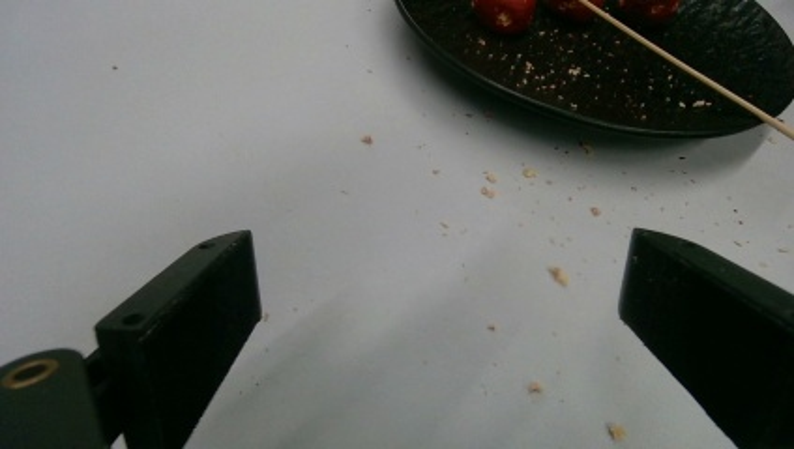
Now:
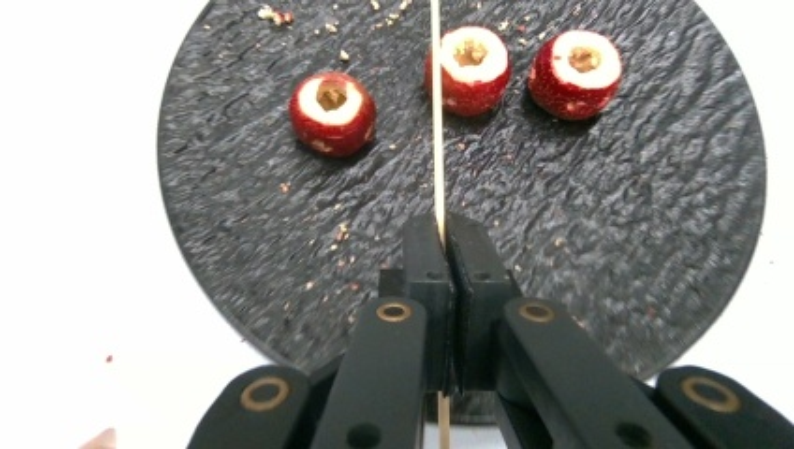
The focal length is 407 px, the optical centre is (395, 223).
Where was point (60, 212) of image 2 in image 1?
[304, 64]
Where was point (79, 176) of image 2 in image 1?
[312, 47]
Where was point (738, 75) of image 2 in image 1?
out of view
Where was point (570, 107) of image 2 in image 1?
[653, 9]
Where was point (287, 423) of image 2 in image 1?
on the gripper
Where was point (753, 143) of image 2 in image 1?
[774, 25]
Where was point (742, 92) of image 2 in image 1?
[755, 4]
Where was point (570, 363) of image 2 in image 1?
on the gripper
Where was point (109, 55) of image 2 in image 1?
out of view
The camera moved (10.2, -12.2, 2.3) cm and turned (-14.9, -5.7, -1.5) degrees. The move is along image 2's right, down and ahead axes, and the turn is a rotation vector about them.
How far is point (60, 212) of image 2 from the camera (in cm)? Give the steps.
Same point in image 1: (304, 64)
Lens distortion: small
Without the rotation = (304, 64) rotated by (14.9, 5.7, 1.5) degrees = (342, -73)
Shift in y = -73 - 212 = -285 px
Pixels from centre = -73 - 223 = -296 px
Depth = (focal length * move down - pixels from centre * move ahead) / shift = (407 * (-12.2) - (-296) * 2.3) / (-285) = (-4965.4 - (-680.8)) / (-285) = -4284.6 / (-285) = 15.0 cm
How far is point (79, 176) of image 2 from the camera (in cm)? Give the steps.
Same point in image 1: (312, 47)
Lens distortion: small
Without the rotation = (312, 47) rotated by (14.9, 5.7, 1.5) degrees = (350, -96)
Shift in y = -96 - 176 = -272 px
Pixels from centre = -96 - 223 = -319 px
Depth = (focal length * move down - pixels from centre * move ahead) / shift = (407 * (-12.2) - (-319) * 2.3) / (-272) = (-4965.4 - (-733.7)) / (-272) = -4231.7 / (-272) = 15.6 cm
